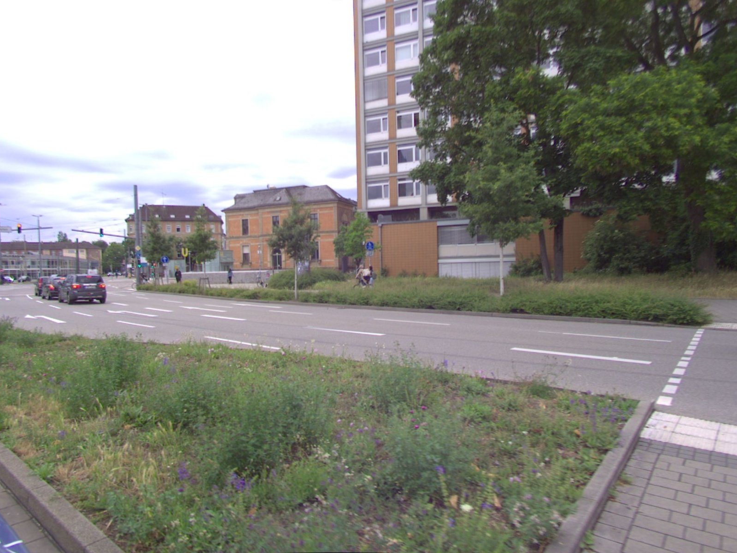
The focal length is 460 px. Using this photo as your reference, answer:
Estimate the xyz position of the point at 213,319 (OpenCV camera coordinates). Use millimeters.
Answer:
(-5793, 1541, 16761)

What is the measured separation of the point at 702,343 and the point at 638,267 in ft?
68.9

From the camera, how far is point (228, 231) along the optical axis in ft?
239

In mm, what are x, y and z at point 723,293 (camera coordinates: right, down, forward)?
(12899, 608, 17604)

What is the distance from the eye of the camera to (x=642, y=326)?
12.8 m

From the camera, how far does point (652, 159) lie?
1756 centimetres

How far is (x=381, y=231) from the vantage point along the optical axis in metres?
38.6

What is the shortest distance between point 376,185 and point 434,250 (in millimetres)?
17403

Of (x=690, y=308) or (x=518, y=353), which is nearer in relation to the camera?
(x=518, y=353)

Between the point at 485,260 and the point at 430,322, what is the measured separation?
22048 millimetres

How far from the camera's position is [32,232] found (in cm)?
4088

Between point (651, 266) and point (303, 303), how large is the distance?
70.0ft

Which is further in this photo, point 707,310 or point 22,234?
point 22,234

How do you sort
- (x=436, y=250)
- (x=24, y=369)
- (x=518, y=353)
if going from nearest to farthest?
1. (x=24, y=369)
2. (x=518, y=353)
3. (x=436, y=250)

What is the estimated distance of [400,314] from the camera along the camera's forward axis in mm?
17804

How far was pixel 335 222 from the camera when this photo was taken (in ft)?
217

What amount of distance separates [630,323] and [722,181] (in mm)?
8233

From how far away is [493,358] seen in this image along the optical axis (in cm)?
834

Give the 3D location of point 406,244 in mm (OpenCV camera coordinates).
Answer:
(3021, -2564, 37753)

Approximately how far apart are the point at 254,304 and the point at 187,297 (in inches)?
385

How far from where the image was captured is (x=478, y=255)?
1408 inches

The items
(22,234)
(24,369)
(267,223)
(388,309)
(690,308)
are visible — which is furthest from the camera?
(267,223)
